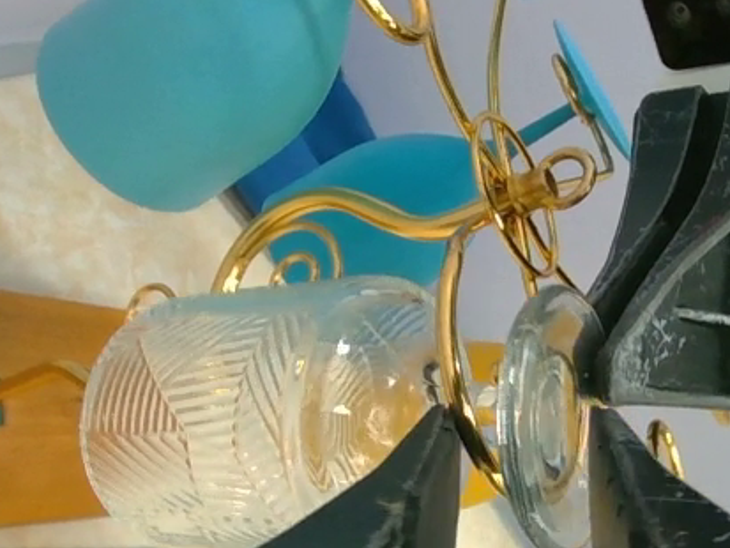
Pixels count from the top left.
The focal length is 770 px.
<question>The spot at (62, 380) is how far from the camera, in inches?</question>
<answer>17.8 in</answer>
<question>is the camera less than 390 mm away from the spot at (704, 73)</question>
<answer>yes</answer>
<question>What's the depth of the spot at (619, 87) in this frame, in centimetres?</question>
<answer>67.1 cm</answer>
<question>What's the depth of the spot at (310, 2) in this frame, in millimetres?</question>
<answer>261 mm</answer>
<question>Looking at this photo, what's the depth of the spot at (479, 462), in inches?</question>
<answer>5.6 in</answer>
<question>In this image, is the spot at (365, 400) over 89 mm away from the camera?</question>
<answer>yes</answer>
